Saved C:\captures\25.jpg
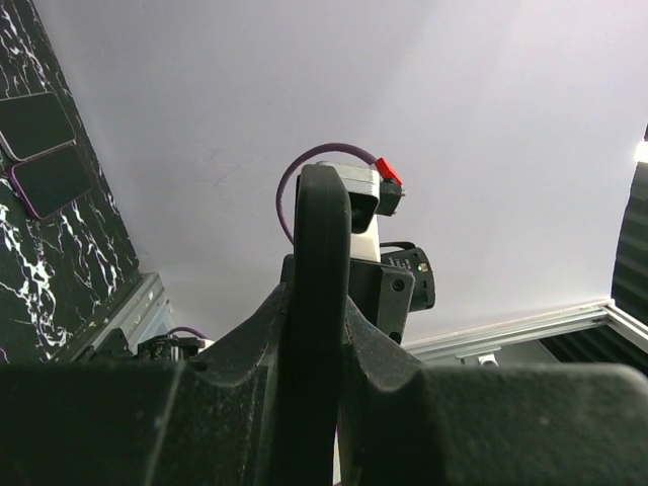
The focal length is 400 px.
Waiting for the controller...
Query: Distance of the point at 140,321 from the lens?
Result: 70.2 cm
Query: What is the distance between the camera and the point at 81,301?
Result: 54.9 cm
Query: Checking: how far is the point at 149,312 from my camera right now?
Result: 73.8 cm
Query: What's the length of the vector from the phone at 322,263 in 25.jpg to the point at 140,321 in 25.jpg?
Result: 69.6 cm
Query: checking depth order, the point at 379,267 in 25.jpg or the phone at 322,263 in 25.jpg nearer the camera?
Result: the phone at 322,263 in 25.jpg
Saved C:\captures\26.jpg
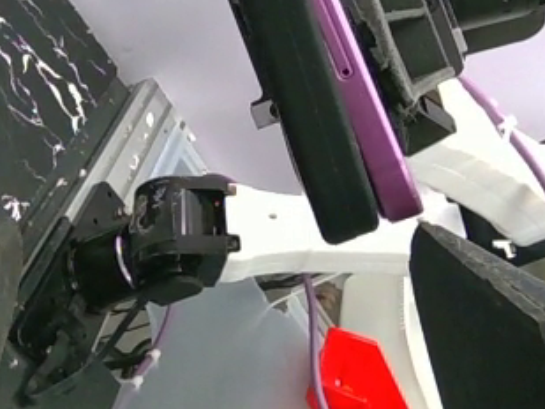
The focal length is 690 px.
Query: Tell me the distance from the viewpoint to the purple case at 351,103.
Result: 12.9 cm
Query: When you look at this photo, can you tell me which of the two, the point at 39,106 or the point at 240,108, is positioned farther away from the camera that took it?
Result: the point at 240,108
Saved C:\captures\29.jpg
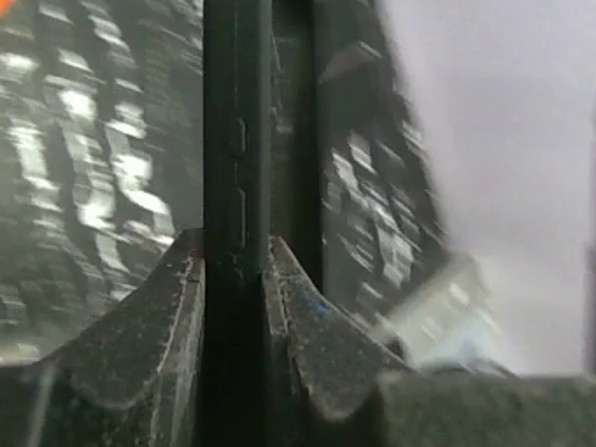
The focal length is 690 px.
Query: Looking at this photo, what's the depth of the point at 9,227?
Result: 40.7 cm
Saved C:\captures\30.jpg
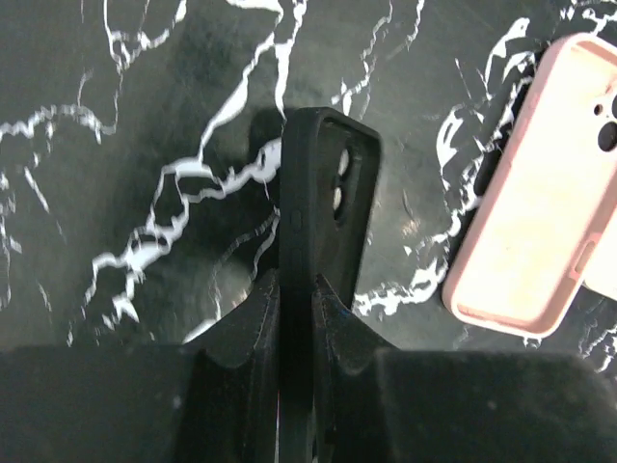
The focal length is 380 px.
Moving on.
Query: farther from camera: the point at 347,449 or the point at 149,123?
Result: the point at 149,123
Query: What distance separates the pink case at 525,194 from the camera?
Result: 19.8 cm
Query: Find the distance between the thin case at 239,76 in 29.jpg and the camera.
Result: 11.9 cm
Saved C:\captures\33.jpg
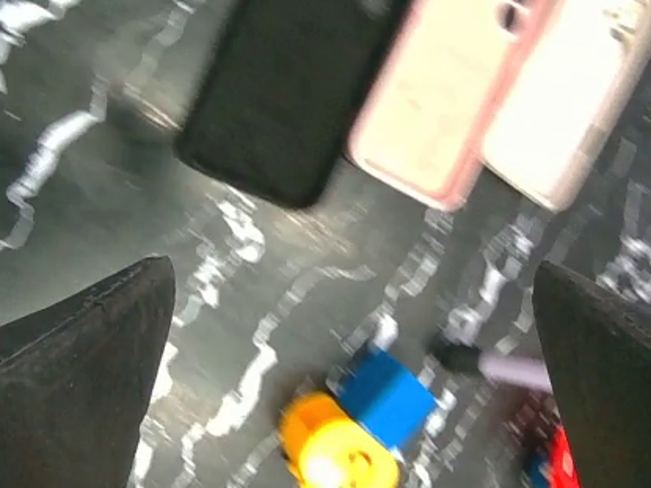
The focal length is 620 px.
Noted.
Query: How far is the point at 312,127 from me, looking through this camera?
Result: 30.7 cm
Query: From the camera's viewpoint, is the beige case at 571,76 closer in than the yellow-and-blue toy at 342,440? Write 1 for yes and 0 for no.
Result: 0
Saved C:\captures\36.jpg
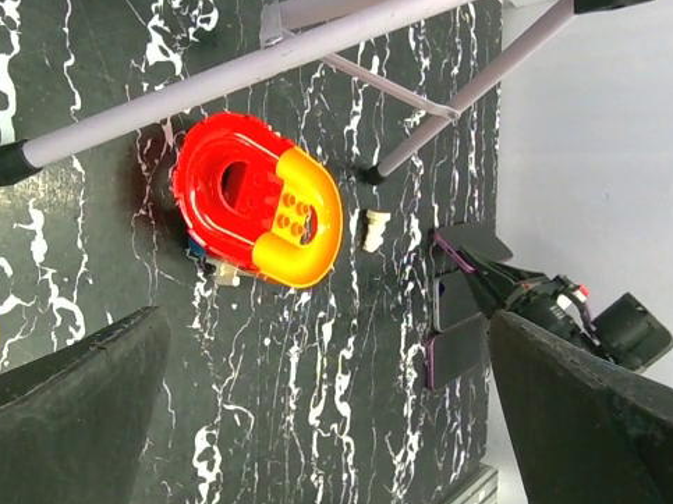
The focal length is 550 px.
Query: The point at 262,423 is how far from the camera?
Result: 44.3 cm
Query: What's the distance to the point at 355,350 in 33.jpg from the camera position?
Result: 35.0 cm
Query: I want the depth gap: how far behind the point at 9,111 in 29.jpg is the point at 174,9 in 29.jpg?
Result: 11.0 cm
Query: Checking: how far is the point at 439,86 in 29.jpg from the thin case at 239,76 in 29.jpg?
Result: 69.1 cm
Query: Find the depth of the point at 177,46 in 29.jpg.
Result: 52.2 cm
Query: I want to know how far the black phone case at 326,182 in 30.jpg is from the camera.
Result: 16.8 cm
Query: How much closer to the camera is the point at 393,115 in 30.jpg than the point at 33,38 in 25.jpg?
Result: 39.5 cm
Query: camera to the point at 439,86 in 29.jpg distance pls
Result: 77.7 cm
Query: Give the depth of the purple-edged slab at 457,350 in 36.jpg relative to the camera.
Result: 73.9 cm
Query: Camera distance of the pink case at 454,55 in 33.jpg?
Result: 32.8 cm
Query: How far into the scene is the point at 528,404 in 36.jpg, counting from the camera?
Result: 12.1 cm
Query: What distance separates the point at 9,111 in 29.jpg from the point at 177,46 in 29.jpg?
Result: 15.6 cm
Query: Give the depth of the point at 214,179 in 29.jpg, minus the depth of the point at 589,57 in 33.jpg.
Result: -25.1 cm
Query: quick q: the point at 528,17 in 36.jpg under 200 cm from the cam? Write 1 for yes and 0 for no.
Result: 1
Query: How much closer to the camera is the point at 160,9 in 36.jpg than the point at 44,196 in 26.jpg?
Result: 22.9 cm
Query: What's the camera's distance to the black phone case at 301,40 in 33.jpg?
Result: 29.5 cm
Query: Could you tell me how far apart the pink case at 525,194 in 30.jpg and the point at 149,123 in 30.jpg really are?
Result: 18.8 cm
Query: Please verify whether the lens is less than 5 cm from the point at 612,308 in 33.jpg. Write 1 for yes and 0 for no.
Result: 0
